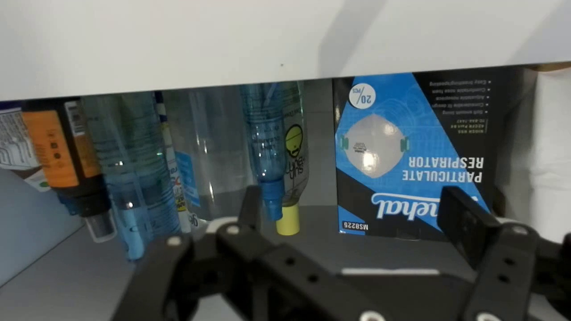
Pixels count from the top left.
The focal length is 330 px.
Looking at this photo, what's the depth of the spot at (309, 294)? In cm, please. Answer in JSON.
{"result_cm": 7.9}
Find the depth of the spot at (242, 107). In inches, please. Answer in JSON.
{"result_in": 10.9}
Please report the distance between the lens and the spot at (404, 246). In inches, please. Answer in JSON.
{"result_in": 15.9}
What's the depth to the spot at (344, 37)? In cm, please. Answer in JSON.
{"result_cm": 16.9}
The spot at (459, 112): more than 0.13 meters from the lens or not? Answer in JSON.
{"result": true}
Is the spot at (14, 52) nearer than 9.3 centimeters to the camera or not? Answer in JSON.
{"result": false}
